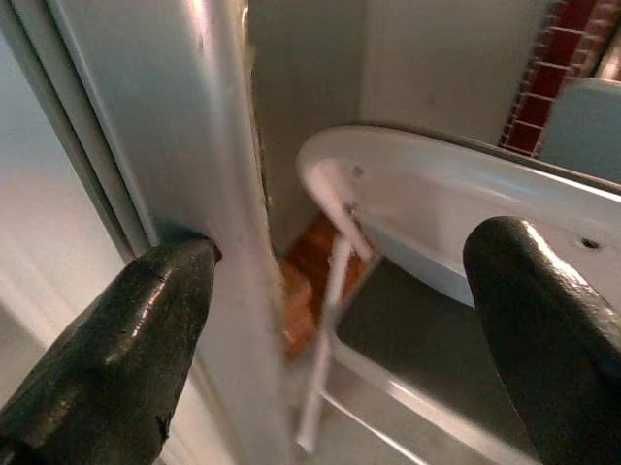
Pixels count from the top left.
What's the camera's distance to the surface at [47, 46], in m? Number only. 0.078
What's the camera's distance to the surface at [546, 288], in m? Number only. 0.070
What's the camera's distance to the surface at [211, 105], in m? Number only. 0.085
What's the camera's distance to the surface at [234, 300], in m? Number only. 0.129
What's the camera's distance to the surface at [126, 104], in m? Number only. 0.083
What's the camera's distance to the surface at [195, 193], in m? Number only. 0.097
